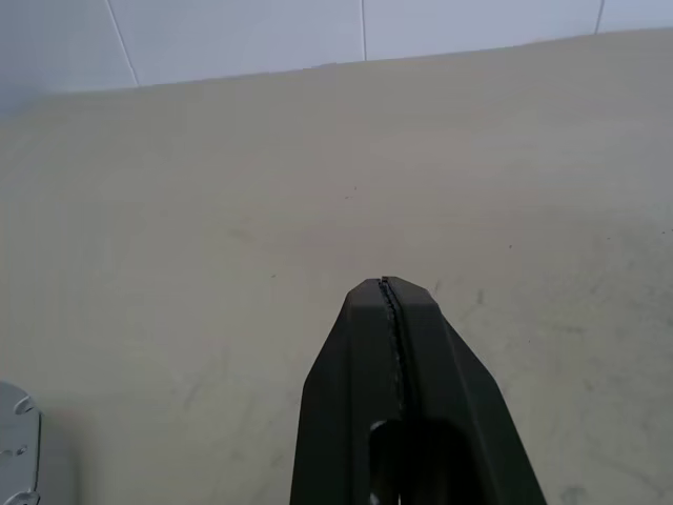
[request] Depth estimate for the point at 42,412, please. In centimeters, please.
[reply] 18.1
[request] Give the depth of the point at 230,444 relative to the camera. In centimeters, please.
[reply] 16.5
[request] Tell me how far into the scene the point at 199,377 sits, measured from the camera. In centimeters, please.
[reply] 19.3
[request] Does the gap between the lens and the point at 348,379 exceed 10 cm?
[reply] no
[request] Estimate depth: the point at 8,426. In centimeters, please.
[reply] 15.6
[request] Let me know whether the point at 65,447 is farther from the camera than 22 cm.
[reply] no
